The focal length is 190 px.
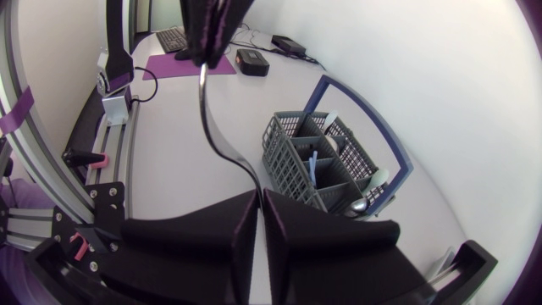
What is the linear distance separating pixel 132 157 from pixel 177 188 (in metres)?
0.125

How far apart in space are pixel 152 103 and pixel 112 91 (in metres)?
0.159

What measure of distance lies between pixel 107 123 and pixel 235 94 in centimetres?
38.3

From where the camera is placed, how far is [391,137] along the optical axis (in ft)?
0.627

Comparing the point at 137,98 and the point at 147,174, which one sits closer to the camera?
the point at 147,174

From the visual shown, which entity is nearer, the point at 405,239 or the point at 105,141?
the point at 105,141

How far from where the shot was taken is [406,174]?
0.171 m

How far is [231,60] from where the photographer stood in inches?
30.72

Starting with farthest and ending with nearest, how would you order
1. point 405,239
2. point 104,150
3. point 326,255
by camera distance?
point 405,239, point 104,150, point 326,255

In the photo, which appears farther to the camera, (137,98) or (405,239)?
(137,98)

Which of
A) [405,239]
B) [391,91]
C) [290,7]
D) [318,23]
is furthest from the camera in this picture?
[290,7]

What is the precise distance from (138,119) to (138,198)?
0.757ft

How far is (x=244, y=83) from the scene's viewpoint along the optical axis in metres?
0.646

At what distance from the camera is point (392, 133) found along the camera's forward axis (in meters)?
0.197

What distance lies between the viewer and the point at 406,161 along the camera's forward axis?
0.174 metres

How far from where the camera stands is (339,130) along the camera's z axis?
387 mm

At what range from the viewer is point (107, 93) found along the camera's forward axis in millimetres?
300

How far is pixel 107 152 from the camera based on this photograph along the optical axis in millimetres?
279

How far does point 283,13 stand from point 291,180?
1436 mm

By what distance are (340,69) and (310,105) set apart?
71.5 cm

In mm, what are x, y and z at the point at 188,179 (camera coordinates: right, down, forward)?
(-140, 68, 337)

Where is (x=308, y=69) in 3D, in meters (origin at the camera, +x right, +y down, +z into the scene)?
(0.232, -0.372, 0.919)

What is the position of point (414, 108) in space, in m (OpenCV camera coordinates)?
(0.594, -0.133, 0.578)
